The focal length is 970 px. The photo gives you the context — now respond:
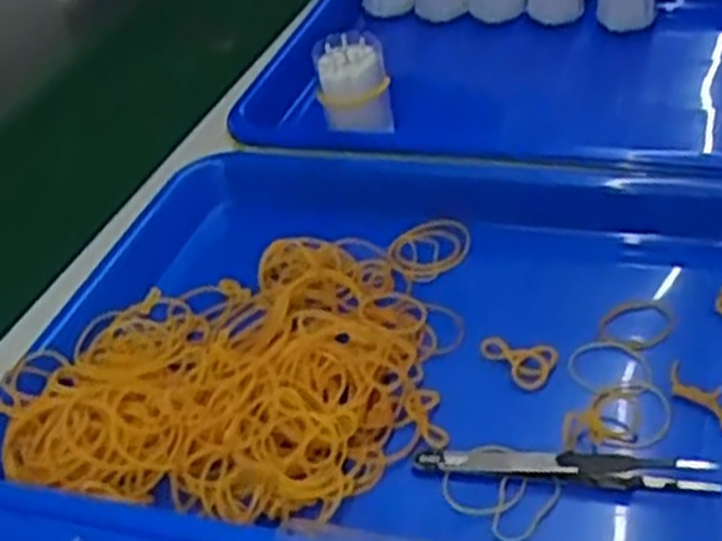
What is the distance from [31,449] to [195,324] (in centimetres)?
9.9

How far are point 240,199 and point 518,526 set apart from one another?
262 millimetres

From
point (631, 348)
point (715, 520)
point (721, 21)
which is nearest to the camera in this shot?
point (715, 520)

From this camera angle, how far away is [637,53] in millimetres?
636

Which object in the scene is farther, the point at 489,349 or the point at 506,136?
the point at 506,136

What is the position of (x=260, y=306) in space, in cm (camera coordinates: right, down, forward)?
(-4.9, 1.7, 47.2)

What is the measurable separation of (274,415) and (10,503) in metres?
0.105

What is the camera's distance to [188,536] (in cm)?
35.3

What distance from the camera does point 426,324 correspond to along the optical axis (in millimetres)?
450

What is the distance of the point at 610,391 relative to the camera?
0.403 metres

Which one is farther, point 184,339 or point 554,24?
point 554,24

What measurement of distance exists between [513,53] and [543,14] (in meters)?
0.033

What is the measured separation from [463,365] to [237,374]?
100mm

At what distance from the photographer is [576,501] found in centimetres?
37.1

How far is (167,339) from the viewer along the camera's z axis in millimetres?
459

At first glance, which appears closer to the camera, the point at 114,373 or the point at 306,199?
the point at 114,373

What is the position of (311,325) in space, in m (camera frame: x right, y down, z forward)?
(-0.022, 0.025, 0.434)

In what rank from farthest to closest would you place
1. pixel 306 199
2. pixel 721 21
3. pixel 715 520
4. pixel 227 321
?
pixel 721 21
pixel 306 199
pixel 227 321
pixel 715 520

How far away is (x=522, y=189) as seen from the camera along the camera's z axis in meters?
0.493

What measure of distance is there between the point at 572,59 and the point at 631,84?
1.67 inches

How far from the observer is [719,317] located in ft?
1.408

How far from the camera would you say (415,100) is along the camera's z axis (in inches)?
27.41

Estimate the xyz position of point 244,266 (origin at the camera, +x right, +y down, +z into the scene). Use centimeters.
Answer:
(-6.7, -0.2, 56.0)
